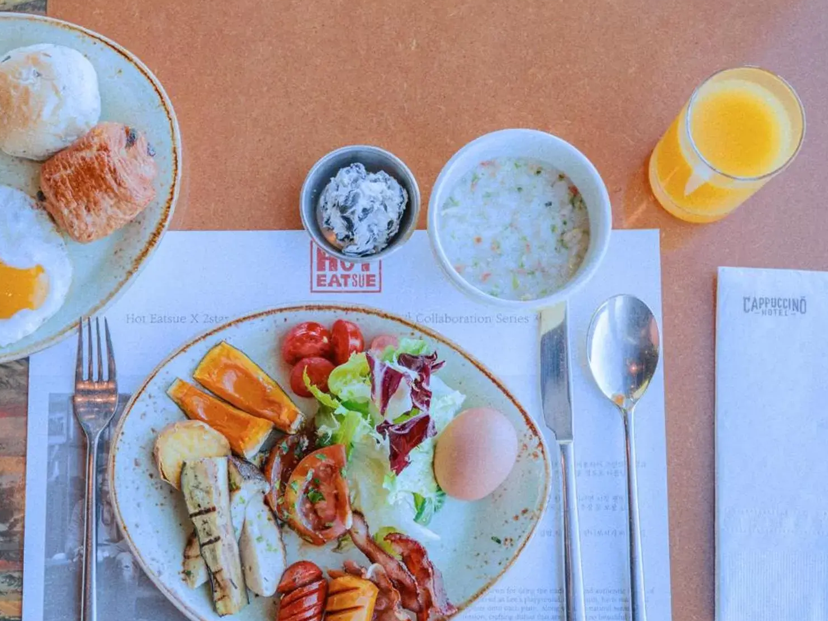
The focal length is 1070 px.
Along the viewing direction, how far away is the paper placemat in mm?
682 mm.
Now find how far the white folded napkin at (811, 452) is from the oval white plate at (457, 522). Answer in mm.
228 mm.
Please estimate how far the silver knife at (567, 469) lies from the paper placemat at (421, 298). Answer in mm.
140 mm.
